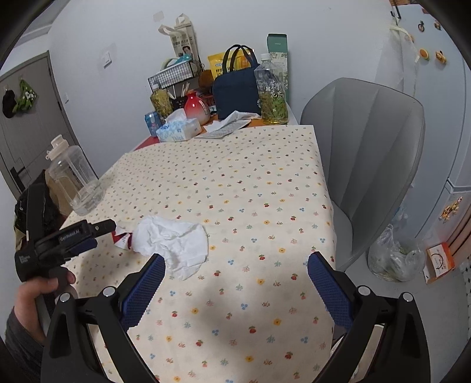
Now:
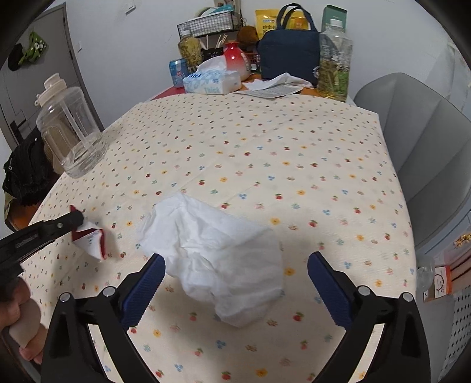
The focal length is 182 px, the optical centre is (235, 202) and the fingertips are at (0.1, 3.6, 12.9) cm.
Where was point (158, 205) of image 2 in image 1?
[140, 223]
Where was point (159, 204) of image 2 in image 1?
[141, 222]
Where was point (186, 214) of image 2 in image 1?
[153, 225]
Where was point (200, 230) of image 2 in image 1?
[160, 231]
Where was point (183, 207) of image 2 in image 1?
[151, 221]
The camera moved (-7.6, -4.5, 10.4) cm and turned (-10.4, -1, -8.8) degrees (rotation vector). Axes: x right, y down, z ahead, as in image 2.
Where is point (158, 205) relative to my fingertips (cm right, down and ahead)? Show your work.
Match in image 1: (140, 223)
Lens distortion: large, but it has little effect on this depth
Without the rotation = (140, 223) rotated by (10.4, 1, 8.8) degrees = (144, 175)
Disparity in y = 175 - 205 = -30 px
Pixels from centre = 175 - 202 = -27 px
Depth = (focal length * move down - pixels from centre * move ahead) / disparity = (182 * (-4.5) - (-27) * 10.4) / (-30) = (-819 - (-280.8)) / (-30) = -538.2 / (-30) = 17.9 cm
Right of the camera ≈ -8.1 cm
Down from the camera ≈ 0.4 cm
Offset = (right, down, depth) - fingertips = (-8.1, 0.4, 17.9) - (0.1, 3.6, 12.9) = (-8.2, -3.2, 5.0) cm
Between the fingers? no
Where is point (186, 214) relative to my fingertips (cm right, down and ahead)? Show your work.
Match in image 1: (153, 225)
Lens distortion: small
Without the rotation = (153, 225) rotated by (10.4, 1, 8.8) degrees = (157, 179)
Disparity in y = 179 - 214 = -35 px
Pixels from centre = 179 - 202 = -23 px
Depth = (focal length * move down - pixels from centre * move ahead) / disparity = (182 * (-4.5) - (-23) * 10.4) / (-35) = (-819 - (-239.2)) / (-35) = -579.8 / (-35) = 16.6 cm
Right of the camera ≈ -4.6 cm
Down from the camera ≈ 1.2 cm
Offset = (right, down, depth) - fingertips = (-4.6, 1.2, 16.6) - (0.1, 3.6, 12.9) = (-4.7, -2.4, 3.7) cm
Between the fingers? no
